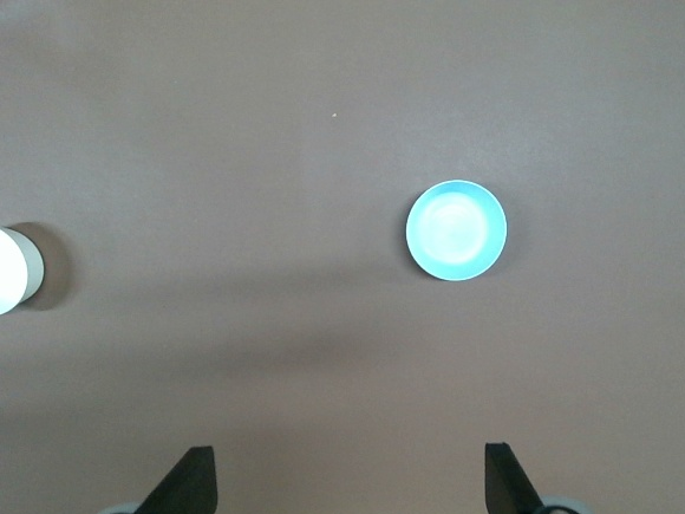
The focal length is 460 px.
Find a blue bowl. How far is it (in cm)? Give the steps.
Location: (457, 231)
Endpoints: (405, 230), (507, 230)
Size in pixels = 507 - 405 = 102 px
Physical size ≈ 12.5 cm
Distance from the camera = focal length * physical size / size in pixels = 460 * 12.5 / 102 = 56.4 cm
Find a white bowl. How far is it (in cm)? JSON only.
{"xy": [14, 269], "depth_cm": 54.8}
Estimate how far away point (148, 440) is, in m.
0.642
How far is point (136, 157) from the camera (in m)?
0.581
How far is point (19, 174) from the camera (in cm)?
58.8
